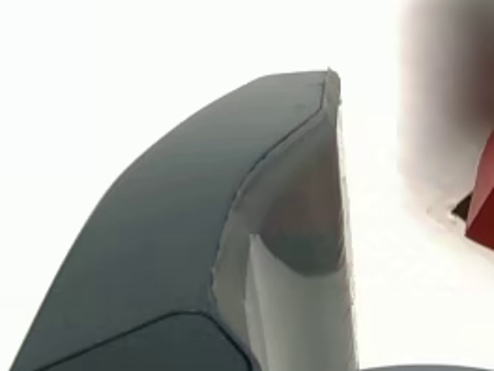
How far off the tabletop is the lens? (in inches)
It's 7.1 in up.
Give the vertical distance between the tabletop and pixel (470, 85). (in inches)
Its height is 0.0 in.
